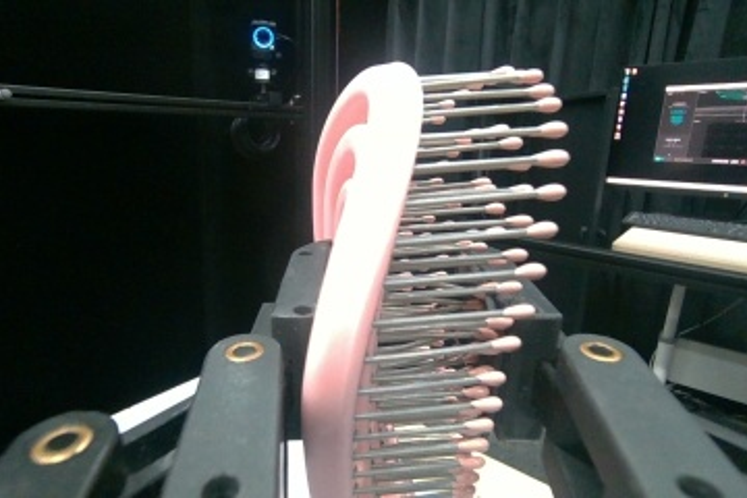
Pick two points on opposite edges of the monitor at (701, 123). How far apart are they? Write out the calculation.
True size ≈ 34.8 cm
Edges: (701, 63), (701, 194)
Apparent size = 194 − 63 = 131 px
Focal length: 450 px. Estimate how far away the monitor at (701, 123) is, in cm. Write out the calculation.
Depth = focal length × true size / apparent size = 450 × 34.8 / 131 = 119.5 cm
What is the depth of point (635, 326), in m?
1.534
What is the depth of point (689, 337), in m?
1.492
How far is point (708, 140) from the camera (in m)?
1.213
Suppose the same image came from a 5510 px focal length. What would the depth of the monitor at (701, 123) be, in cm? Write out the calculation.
Depth = focal length × true size / apparent size = 5510 × 34.8 / 131 = 1463.7 cm
